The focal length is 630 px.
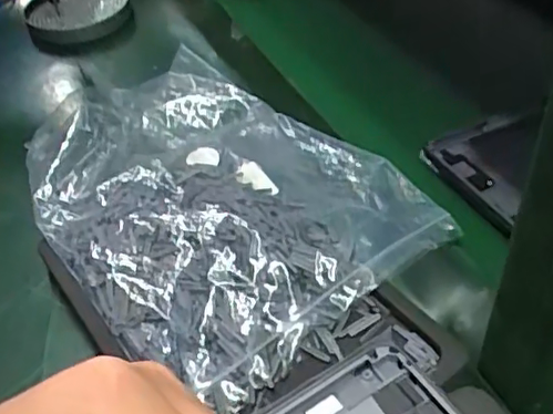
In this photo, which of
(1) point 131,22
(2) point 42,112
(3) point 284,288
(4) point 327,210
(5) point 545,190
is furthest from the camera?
(1) point 131,22

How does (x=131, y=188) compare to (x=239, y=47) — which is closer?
(x=131, y=188)

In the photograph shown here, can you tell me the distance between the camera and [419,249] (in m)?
0.402

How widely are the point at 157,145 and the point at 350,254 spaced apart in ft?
0.625

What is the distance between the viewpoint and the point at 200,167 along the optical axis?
46.0cm

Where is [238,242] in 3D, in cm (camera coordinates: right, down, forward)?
(-2.3, 2.2, 39.4)

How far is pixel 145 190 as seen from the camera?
43.3cm

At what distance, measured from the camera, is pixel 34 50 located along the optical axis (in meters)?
0.648

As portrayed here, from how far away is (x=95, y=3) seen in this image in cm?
67.7

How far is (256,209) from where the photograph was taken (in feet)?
1.373

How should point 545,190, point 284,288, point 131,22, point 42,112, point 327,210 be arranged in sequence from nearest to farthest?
point 545,190 → point 284,288 → point 327,210 → point 42,112 → point 131,22

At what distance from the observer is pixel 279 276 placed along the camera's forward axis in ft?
1.244

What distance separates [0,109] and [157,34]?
18.5 cm

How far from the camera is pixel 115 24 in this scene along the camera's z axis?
63.8cm

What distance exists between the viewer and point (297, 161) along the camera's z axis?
474 millimetres

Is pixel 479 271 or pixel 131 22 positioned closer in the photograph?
pixel 479 271

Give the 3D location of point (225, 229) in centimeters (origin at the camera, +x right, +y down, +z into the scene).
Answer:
(-3.2, 1.4, 40.1)

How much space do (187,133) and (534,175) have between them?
32.0cm

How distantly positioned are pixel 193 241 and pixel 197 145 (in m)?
0.119

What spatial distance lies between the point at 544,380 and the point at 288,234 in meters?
0.168

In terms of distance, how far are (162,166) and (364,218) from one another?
15.1cm

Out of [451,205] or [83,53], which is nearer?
[451,205]

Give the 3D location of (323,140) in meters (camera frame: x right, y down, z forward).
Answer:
(0.037, -0.053, 0.496)
